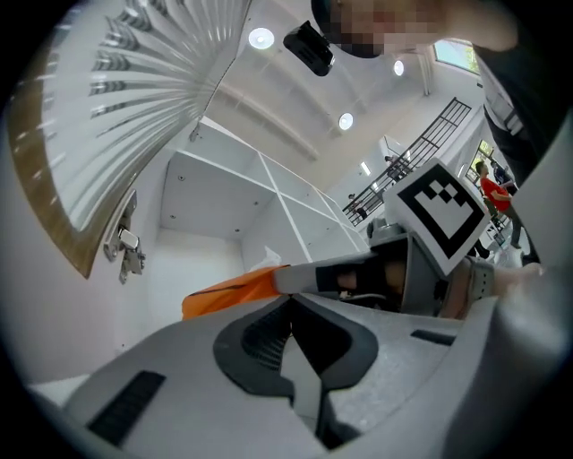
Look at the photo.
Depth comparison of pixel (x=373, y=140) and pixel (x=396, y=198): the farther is pixel (x=373, y=140).
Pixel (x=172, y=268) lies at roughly 27.7 cm from the camera.
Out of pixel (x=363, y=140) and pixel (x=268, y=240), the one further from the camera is pixel (x=363, y=140).
